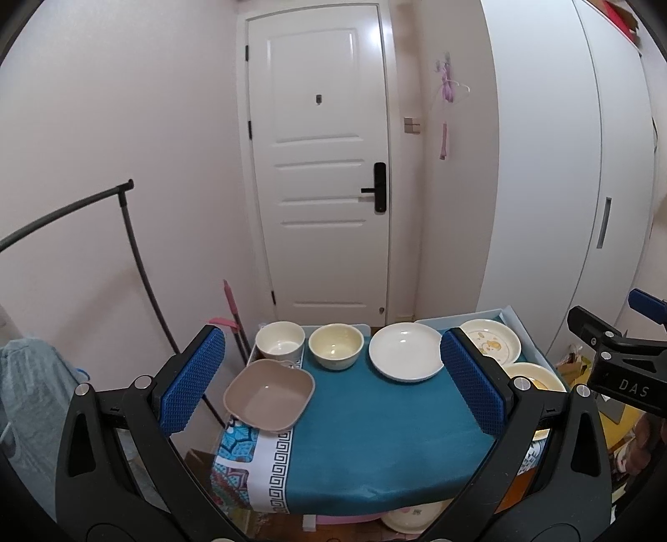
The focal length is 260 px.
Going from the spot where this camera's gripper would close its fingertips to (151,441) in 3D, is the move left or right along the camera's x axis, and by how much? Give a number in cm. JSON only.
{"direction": "left", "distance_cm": 4.7}

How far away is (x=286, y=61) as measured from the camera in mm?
1036

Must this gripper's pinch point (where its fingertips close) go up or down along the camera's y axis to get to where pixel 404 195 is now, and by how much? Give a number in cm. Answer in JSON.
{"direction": "up", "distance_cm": 43.2}

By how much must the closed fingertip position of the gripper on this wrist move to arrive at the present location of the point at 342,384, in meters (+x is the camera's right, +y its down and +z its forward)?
(0.023, 0.228, 0.420)

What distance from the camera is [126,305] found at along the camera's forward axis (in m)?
0.477

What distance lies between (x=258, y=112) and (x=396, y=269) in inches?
46.84

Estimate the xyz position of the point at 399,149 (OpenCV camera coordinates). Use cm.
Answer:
(34.4, -62.8, 119.0)

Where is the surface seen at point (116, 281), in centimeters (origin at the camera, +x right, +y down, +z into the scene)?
(-51.5, 2.5, 44.8)

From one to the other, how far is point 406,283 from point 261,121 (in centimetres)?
124.6

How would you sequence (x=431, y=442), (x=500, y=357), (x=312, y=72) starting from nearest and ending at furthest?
(x=431, y=442) < (x=500, y=357) < (x=312, y=72)

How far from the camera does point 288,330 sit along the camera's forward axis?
0.665 m

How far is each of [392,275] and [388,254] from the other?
0.430 feet

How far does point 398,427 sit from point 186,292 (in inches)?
28.91

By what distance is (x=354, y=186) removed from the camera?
4.231ft

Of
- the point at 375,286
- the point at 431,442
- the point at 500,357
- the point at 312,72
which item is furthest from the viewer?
the point at 375,286

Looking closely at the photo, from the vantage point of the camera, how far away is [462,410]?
17.39 inches

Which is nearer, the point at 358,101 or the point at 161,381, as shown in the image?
the point at 161,381

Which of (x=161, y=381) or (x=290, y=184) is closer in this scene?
(x=161, y=381)

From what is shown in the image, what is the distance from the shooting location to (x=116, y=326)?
43.8 centimetres

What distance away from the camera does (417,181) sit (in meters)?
1.242

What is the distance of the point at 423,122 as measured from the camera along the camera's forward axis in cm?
111.5

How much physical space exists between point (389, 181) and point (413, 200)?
16.5 cm

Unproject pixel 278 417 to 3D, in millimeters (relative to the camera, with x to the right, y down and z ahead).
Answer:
(-110, 298, 452)

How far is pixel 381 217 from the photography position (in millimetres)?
1338

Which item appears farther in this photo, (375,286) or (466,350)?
(375,286)

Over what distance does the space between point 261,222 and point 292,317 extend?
633mm

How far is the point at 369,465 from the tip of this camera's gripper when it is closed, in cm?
38.6
